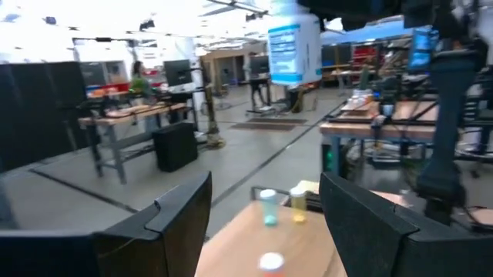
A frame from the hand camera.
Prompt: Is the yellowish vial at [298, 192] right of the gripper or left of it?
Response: right

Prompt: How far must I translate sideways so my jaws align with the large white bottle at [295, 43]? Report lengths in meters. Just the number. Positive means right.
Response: +0.035

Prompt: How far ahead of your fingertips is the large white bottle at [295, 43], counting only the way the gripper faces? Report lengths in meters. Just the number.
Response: 0.164

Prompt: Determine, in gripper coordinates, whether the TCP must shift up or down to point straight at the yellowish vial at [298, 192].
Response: down

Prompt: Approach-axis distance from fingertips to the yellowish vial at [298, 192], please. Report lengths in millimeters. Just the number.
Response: 288

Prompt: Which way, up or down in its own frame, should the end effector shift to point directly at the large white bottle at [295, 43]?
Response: up

